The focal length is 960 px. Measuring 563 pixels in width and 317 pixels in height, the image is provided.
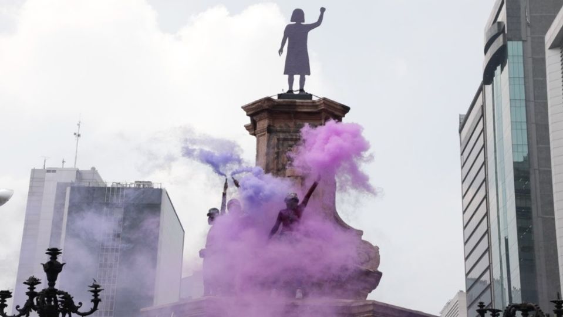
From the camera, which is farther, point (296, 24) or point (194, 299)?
point (296, 24)

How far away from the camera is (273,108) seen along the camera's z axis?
2553 centimetres

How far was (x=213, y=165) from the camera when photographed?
80.9 ft

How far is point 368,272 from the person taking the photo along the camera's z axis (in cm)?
2306

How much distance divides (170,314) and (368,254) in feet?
16.7

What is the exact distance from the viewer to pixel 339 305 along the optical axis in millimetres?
21000

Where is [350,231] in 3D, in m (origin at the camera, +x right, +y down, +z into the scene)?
(1.73, 1.82, 24.00)

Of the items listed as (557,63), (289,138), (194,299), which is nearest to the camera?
(194,299)

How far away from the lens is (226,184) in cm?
2447

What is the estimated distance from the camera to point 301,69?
2722 cm

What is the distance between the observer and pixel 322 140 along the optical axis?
79.1 feet

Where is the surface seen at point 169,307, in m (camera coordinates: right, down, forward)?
(-2.52, 3.36, 21.75)

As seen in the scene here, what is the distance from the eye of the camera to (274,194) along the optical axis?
2375 centimetres

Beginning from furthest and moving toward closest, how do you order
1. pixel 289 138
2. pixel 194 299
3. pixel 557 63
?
pixel 557 63, pixel 289 138, pixel 194 299

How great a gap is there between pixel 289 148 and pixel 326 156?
1704 mm

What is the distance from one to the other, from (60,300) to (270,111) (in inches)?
380

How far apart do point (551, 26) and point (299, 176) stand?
59953 mm

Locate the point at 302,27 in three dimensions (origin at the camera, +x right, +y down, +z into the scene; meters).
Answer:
(0.59, -3.79, 27.80)

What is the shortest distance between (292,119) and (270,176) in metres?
2.01

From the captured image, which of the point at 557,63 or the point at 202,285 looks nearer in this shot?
the point at 202,285

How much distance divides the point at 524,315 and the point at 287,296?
699 centimetres

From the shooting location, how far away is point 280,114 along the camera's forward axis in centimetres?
2564

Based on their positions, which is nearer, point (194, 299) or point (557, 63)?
point (194, 299)
